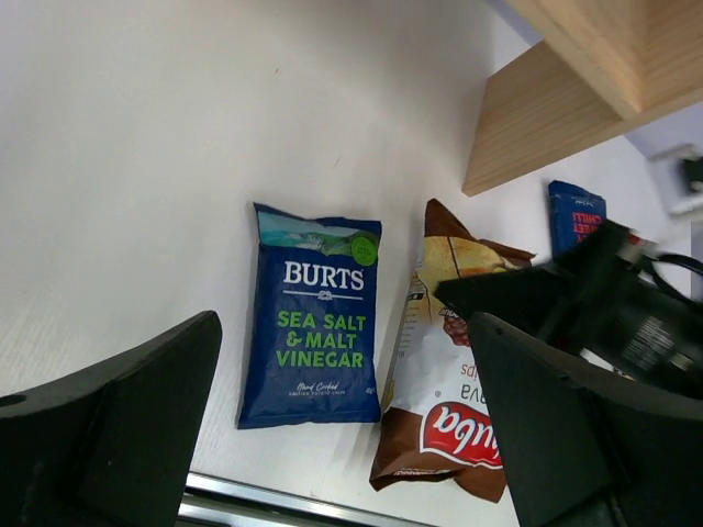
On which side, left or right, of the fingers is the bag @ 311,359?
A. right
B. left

B. left

